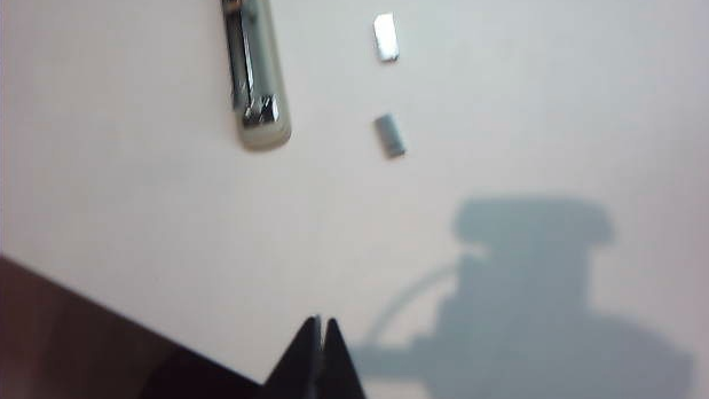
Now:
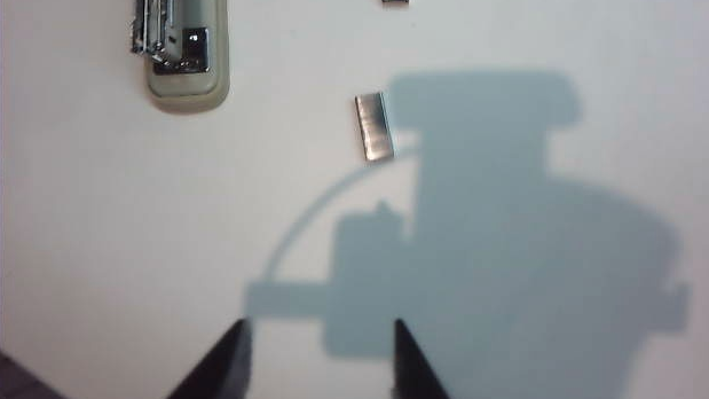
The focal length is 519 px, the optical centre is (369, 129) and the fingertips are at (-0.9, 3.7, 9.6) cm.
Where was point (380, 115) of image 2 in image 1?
[391, 127]
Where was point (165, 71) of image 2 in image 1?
[250, 125]
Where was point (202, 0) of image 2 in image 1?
[268, 79]
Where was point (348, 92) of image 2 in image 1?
[368, 117]
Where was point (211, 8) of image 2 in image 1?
[274, 84]
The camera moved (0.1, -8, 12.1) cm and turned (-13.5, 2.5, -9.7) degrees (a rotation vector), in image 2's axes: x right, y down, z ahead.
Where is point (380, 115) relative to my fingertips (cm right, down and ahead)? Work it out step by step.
Match in image 1: (391, 127)
Lens distortion: small
Without the rotation = (391, 127) rotated by (13.5, -2.5, 9.7) degrees = (379, 5)
Shift in y = 5 − 115 = -110 px
Pixels from centre = 5 − 129 = -124 px
Depth = (focal length × move down − pixels from centre × move ahead) / shift = (519 × (-8) − (-124) × 12.1) / (-110) = (-4152 − (-1500.4)) / (-110) = -2651.6 / (-110) = 24.1 cm
Right of the camera = (x − centre x) × depth / focal length = (380 − 369) × 24.1 / 519 = 0.5 cm
Down from the camera = (y − centre y) × depth / focal length = (115 − 129) × 24.1 / 519 = -0.7 cm
Offset = (right, down, depth) − fingertips = (0.5, -0.7, 24.1) − (-0.9, 3.7, 9.6) = (1.4, -4.4, 14.5) cm
Between the fingers? no
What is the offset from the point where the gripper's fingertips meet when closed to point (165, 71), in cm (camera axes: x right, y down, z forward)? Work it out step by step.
Match in image 1: (250, 125)
Lens distortion: small
Without the rotation = (250, 125) rotated by (13.5, -2.5, 9.7) degrees = (234, -23)
Shift in y = -23 − 71 = -94 px
Pixels from centre = -23 − 129 = -152 px
Depth = (focal length × move down − pixels from centre × move ahead) / shift = (519 × (-8) − (-152) × 12.1) / (-94) = (-4152 − (-1839.2)) / (-94) = -2312.8 / (-94) = 24.6 cm
Right of the camera = (x − centre x) × depth / focal length = (165 − 369) × 24.6 / 519 = -9.7 cm
Down from the camera = (y − centre y) × depth / focal length = (71 − 129) × 24.6 / 519 = -2.7 cm
Offset = (right, down, depth) − fingertips = (-9.7, -2.7, 24.6) − (-0.9, 3.7, 9.6) = (-8.8, -6.4, 15.0) cm
Between the fingers? no
